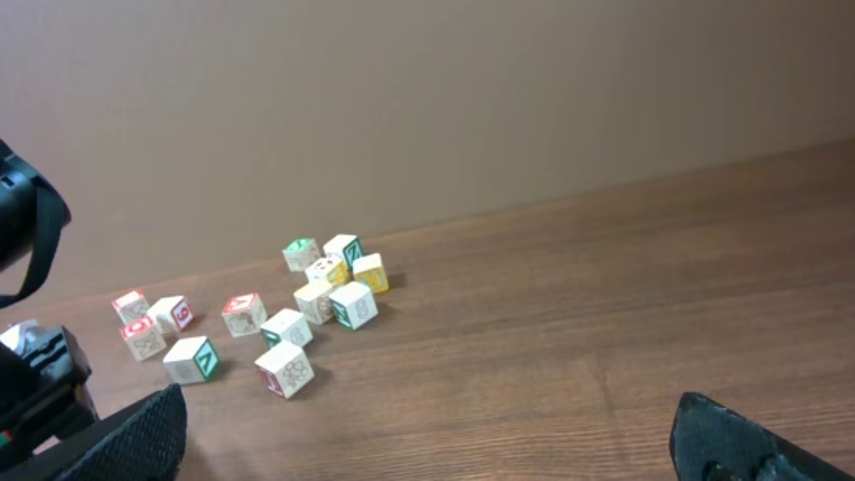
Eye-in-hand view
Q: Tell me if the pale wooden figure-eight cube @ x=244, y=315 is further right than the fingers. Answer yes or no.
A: no
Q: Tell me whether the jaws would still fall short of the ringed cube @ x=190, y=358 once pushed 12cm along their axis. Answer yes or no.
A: yes
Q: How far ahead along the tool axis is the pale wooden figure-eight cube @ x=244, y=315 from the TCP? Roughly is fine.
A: 0.34m
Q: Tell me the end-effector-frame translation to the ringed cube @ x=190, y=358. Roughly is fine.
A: 0.21m to the left, 0.21m down, 0.28m forward
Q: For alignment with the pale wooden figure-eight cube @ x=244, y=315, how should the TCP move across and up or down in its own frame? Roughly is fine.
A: 0.18m to the left, 0.21m down
